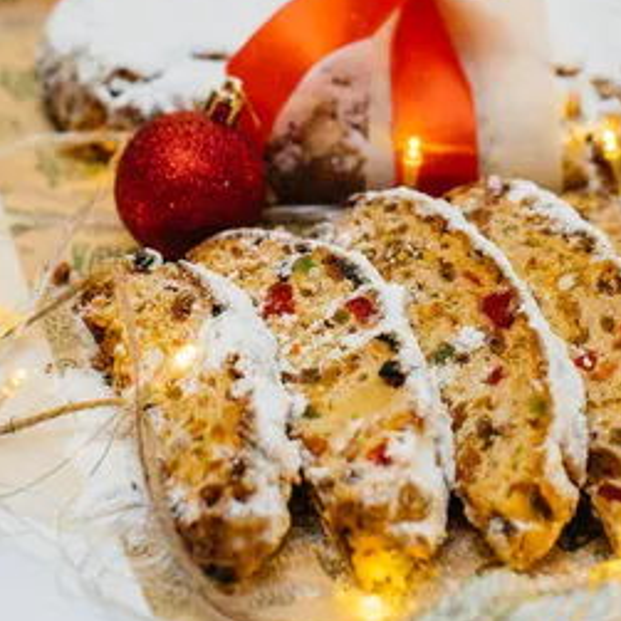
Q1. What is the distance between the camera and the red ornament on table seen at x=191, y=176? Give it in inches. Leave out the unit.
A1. 34.6

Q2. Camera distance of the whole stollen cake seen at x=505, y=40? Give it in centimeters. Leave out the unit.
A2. 94.8

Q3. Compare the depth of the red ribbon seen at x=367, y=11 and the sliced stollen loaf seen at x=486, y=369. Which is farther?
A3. red ribbon

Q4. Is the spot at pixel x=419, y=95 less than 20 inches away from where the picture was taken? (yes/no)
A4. no

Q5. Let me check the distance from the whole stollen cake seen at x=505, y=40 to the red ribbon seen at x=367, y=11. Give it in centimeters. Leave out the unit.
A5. 5.2

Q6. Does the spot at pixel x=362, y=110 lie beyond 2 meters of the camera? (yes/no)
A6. no

